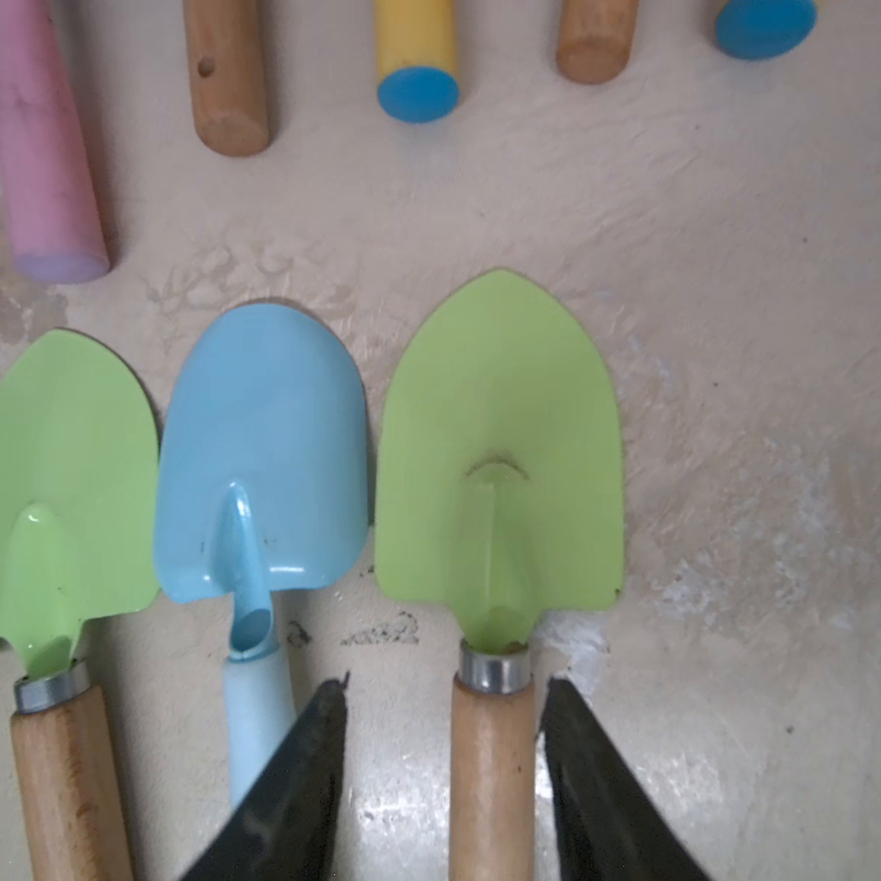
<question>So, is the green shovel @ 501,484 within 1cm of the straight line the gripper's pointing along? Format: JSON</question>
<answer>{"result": false}</answer>
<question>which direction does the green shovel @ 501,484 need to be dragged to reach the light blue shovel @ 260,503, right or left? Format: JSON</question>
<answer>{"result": "left"}</answer>
